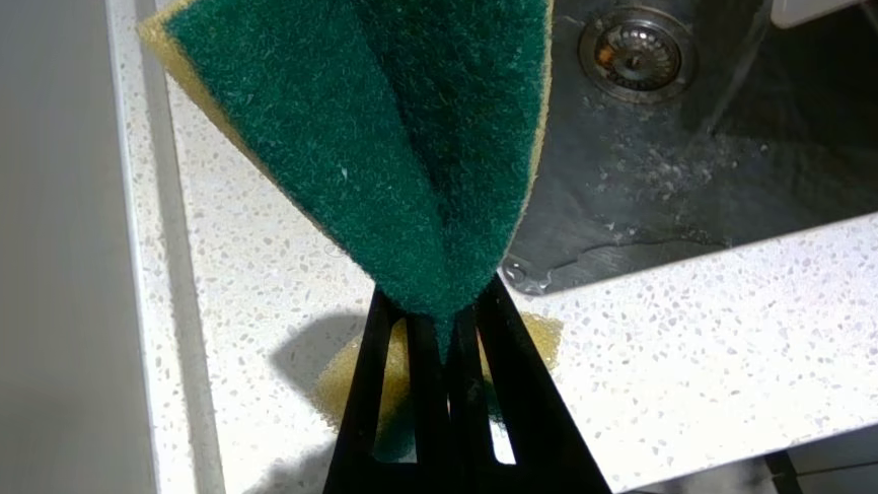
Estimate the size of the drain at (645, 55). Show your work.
Physical size: about 11.4 cm
Edges: (579, 55), (693, 55)
Size in pixels = 693 - 579 = 114 px
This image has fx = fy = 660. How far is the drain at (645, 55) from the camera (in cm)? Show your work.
Depth = focal length * physical size / size in pixels = 660 * 11.4 / 114 = 66.0 cm
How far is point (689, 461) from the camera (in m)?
0.305
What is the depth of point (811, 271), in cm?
33.6
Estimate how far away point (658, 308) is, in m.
0.333
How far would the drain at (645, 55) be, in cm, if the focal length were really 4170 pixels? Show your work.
Depth = focal length * physical size / size in pixels = 4170 * 11.4 / 114 = 417.0 cm
